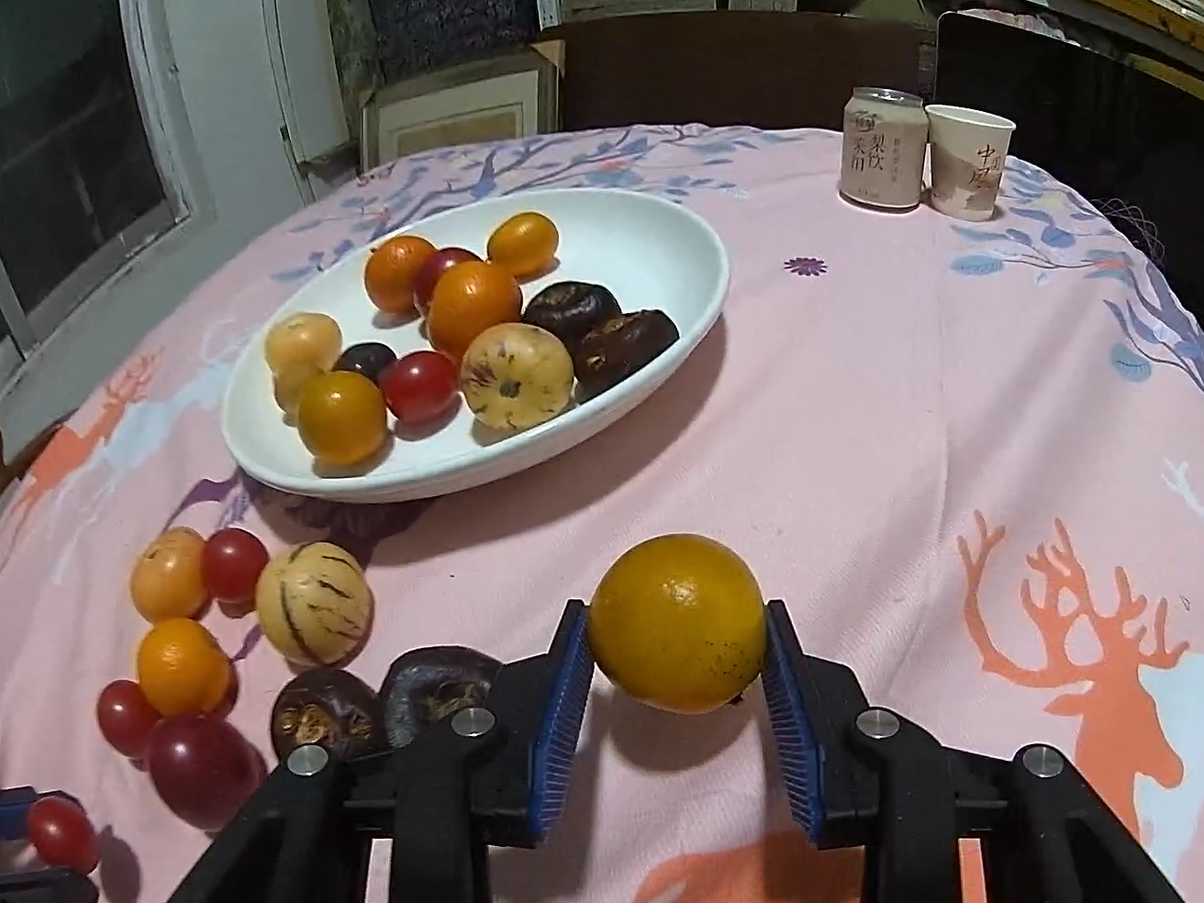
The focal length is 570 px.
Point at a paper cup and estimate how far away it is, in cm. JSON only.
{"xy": [967, 144], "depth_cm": 32.0}
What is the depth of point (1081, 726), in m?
0.121
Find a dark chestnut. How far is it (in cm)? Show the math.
Position in the image: (626, 343)
Edge pixels: (576, 375), (667, 315)
Size in the image = sqrt((667 - 576)**2 + (375 - 315)**2) = 109 px
True size ~ 4.0 cm
Depth = focal length * true size / size in the image = 570 * 4.0 / 109 = 20.9 cm
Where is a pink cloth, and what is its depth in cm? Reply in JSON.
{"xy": [906, 389], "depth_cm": 22.3}
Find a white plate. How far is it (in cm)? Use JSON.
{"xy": [646, 248], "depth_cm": 28.9}
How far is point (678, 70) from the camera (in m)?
1.049
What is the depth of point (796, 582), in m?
0.164
